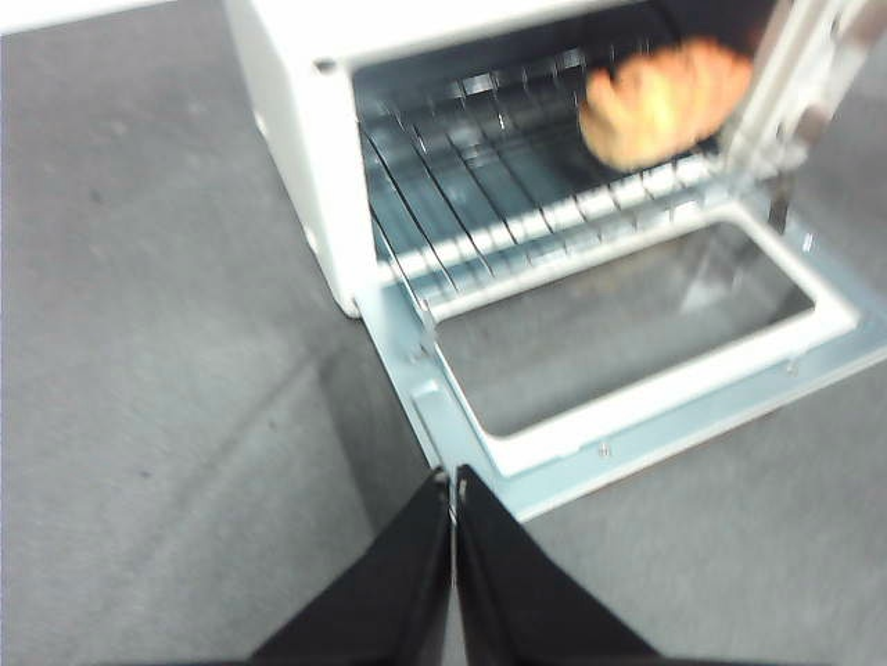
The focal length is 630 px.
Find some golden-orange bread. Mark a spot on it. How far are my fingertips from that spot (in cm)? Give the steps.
Where the fingertips would meet: at (458, 484), depth ≈ 12.3 cm
Golden-orange bread: at (670, 97), depth ≈ 37.2 cm
Ahead = object depth - fingertip depth = 37.2 - 12.3 = 24.9 cm
Right of the fingertips ≈ 12.6 cm
Down from the fingertips ≈ -16.8 cm
Distance = sqrt(ahead^2 + right^2 + down^2) = sqrt(24.9^2 + 12.6^2 + (-16.8)^2) = 32.6 cm
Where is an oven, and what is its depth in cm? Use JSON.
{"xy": [577, 318], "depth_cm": 42.0}
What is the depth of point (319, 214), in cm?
31.8
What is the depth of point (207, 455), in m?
0.362
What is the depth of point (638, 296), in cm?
43.1
